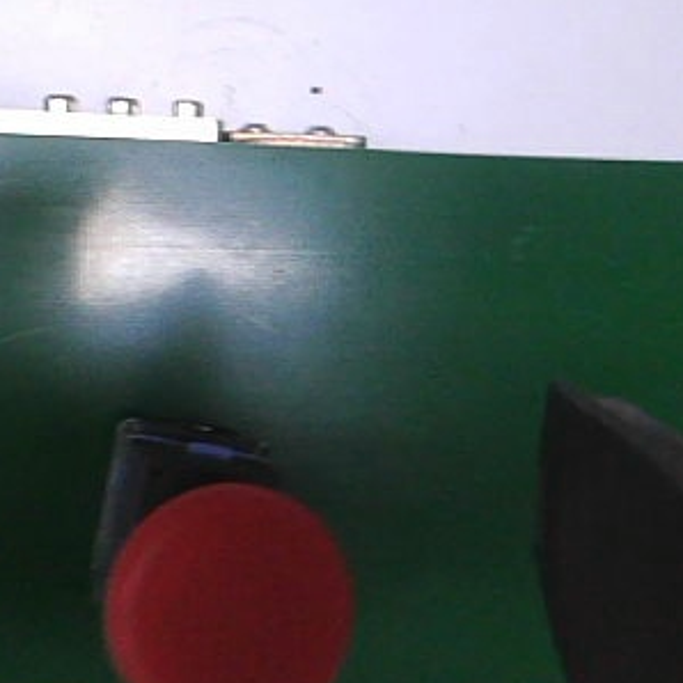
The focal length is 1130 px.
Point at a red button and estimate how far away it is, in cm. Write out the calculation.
Pixel: (228, 603)
Opposite edges: (106, 610), (354, 610)
Apparent size = 354 - 106 = 248 px
Physical size: about 3.9 cm
Depth = focal length * physical size / apparent size = 1130 * 3.9 / 248 = 17.8 cm
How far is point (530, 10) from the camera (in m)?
0.33
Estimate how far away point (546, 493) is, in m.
0.12
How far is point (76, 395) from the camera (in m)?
0.24
